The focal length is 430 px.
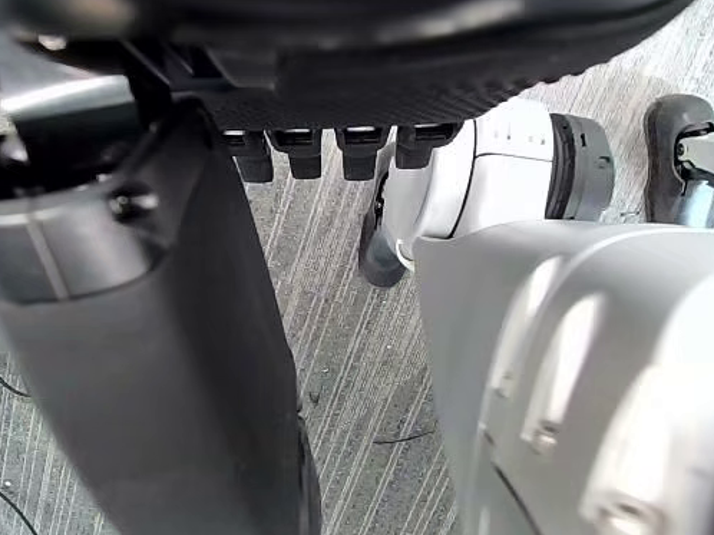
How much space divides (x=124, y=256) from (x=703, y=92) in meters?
0.71

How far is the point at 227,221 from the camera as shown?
0.203 feet

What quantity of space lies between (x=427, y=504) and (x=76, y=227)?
0.77 metres

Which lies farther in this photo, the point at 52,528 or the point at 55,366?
the point at 52,528

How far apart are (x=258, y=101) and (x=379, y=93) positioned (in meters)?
0.02

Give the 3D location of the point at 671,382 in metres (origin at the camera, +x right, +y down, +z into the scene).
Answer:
(0.067, 0.024, 0.099)

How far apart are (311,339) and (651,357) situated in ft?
1.86

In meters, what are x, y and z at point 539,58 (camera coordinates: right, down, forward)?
(0.024, -0.027, 0.058)

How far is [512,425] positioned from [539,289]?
0.146 ft

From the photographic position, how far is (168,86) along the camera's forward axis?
0.201 feet

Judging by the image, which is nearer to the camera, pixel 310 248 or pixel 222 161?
pixel 222 161

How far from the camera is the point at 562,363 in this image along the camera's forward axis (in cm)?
12.9

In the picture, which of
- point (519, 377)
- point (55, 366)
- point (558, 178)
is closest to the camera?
point (55, 366)

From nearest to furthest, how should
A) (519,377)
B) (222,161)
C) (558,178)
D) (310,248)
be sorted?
(222,161) < (519,377) < (558,178) < (310,248)

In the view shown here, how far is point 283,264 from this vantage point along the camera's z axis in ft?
2.04

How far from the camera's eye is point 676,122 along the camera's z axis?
538mm

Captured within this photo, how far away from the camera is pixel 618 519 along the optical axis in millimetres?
98

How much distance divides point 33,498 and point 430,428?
2.349 feet

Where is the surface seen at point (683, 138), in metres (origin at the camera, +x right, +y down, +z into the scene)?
(0.373, -0.149, 0.523)

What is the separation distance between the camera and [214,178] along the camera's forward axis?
0.200 ft

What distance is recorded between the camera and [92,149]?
4.9 centimetres

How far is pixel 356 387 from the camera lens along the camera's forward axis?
0.66 meters

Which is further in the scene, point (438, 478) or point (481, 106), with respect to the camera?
point (438, 478)
